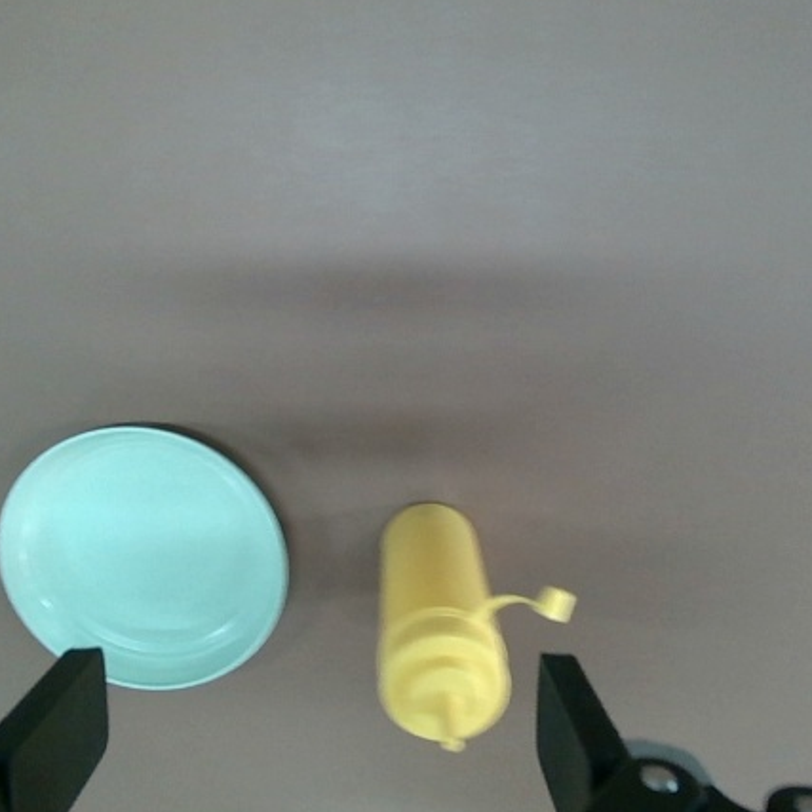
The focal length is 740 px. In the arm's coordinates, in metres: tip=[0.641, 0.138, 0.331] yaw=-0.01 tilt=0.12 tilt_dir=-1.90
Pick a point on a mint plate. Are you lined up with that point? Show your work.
Mint plate: pixel (141, 554)
Going straight down, the gripper lands at: (375, 378)
Offset right in the picture ≈ -0.167 m
Offset up in the picture ≈ -0.127 m
Picture right, in the arm's axes = (cos(yaw), sin(yaw)) = (cos(-0.01), sin(-0.01)) = (1.000, -0.010)
Picture up, in the arm's axes = (-sin(yaw), cos(yaw)) = (0.010, 1.000)
Move = offset right · picture right + offset up · picture up = -0.167 · (1.000, -0.010) + (-0.127) · (0.010, 1.000) = (-0.168, -0.125) m
Target = tip + move = (0.641, 0.138) + (-0.168, -0.125) = (0.473, 0.013) m
Distance to move = √((-0.168)² + (-0.125)²) = 0.209 m
Lined up (within 0.02 m)? 0.209 ≥ 0.02, so no
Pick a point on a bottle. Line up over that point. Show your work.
Bottle: pixel (438, 639)
Going straight down, the gripper lands at: (375, 378)
Offset right in the picture ≈ 0.035 m
Offset up in the picture ≈ -0.097 m
Picture right, in the arm's axes = (cos(yaw), sin(yaw)) = (cos(-0.01), sin(-0.01)) = (1.000, -0.010)
Picture up, in the arm's axes = (-sin(yaw), cos(yaw)) = (0.010, 1.000)
Move = offset right · picture right + offset up · picture up = 0.035 · (1.000, -0.010) + (-0.097) · (0.010, 1.000) = (0.034, -0.097) m
Target = tip + move = (0.641, 0.138) + (0.034, -0.097) = (0.675, 0.041) m
Distance to move = √(0.034² + (-0.097)²) = 0.103 m
Already lined up (within 0.02 m)? 0.103 ≥ 0.02, so no
